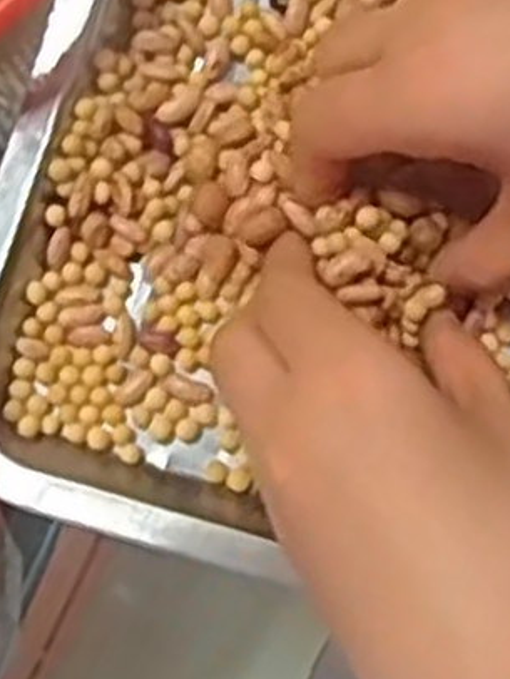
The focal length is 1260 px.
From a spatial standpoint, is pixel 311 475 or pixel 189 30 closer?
pixel 311 475

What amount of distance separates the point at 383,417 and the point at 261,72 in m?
0.141

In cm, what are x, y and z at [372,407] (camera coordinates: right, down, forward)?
(2.7, 1.5, 28.9)

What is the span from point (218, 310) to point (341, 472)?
0.348ft

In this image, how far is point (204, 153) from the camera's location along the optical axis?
0.373m

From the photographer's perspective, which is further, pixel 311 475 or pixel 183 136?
pixel 183 136

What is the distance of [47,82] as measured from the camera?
0.380 metres

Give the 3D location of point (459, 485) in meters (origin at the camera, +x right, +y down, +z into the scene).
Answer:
(0.046, 0.033, 0.285)

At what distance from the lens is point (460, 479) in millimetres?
286

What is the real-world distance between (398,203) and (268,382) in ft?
0.263

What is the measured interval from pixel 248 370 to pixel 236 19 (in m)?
0.130

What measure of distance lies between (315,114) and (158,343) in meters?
0.089

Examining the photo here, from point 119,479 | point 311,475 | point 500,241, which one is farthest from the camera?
point 119,479

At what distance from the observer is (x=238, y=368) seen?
1.041 feet

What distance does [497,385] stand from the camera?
12.90 inches

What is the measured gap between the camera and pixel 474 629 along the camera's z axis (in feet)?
0.889

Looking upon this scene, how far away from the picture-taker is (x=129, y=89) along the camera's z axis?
1.256 ft

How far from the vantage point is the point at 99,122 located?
14.80 inches

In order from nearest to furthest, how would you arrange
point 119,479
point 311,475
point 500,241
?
point 311,475, point 500,241, point 119,479

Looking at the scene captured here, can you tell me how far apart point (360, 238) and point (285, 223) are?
2.5cm

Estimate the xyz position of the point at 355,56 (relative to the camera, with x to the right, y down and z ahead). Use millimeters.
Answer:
(26, -74, 327)

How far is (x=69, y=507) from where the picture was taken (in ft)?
1.176

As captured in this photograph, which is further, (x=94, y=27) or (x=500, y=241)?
(x=94, y=27)
